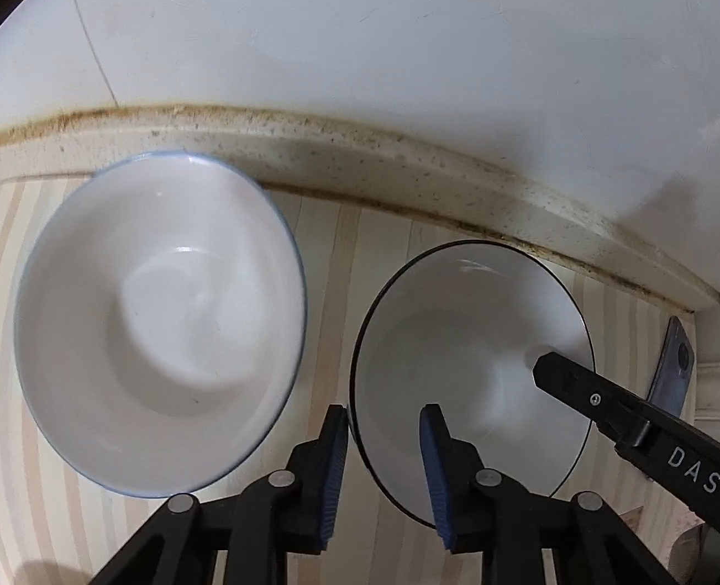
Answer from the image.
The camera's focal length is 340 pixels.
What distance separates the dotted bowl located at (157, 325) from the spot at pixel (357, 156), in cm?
approx. 14.1 cm
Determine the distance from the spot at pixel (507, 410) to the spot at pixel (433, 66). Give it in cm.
approx. 17.4 cm
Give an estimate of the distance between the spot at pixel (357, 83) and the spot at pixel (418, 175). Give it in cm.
approx. 6.6 cm
